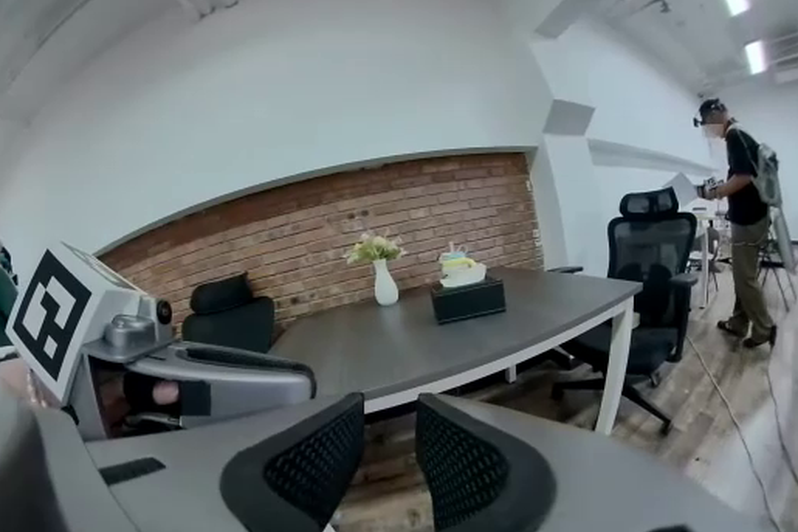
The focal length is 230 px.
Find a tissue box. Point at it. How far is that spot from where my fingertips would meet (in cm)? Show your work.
Where the fingertips would meet: pixel (376, 389), depth ≈ 10.7 cm
Tissue box: pixel (479, 298), depth ≈ 64.1 cm
Ahead = object depth - fingertip depth = 64.1 - 10.7 = 53.4 cm
Right of the fingertips ≈ 26.0 cm
Down from the fingertips ≈ -0.1 cm
Total distance = sqrt(ahead^2 + right^2 + down^2) = sqrt(53.4^2 + 26.0^2 + (-0.1)^2) = 59.4 cm
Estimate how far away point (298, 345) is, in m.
0.745
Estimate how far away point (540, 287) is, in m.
0.773
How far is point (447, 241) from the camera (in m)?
1.254
